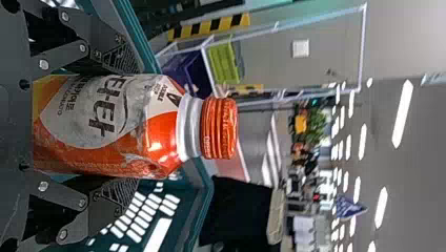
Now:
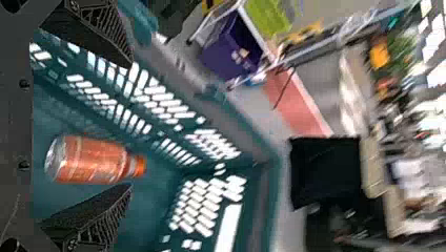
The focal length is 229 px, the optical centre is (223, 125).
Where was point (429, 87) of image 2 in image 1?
[331, 159]
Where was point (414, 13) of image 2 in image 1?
[328, 100]
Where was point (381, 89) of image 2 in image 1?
[296, 151]
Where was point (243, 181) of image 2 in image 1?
[178, 200]
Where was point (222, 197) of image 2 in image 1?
[157, 211]
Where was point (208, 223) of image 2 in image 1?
[140, 230]
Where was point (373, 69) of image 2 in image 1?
[295, 133]
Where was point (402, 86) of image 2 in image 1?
[312, 153]
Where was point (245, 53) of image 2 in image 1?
[196, 88]
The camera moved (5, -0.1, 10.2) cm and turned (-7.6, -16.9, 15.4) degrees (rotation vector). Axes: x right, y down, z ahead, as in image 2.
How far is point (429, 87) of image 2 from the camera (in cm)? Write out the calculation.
Same point in image 1: (331, 159)
Lens distortion: small
Without the rotation = (331, 159) rotated by (7.6, 16.9, -15.4) degrees = (431, 86)
Parallax in x = 431 - 429 = 2 px, too small to triangulate
Depth ≈ 413.6 cm
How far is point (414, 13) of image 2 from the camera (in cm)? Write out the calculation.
Same point in image 1: (328, 100)
Lens distortion: small
Without the rotation = (328, 100) rotated by (7.6, 16.9, -15.4) degrees = (412, 15)
Parallax in x = 412 - 414 = -2 px, too small to triangulate
Depth ≈ 417.1 cm
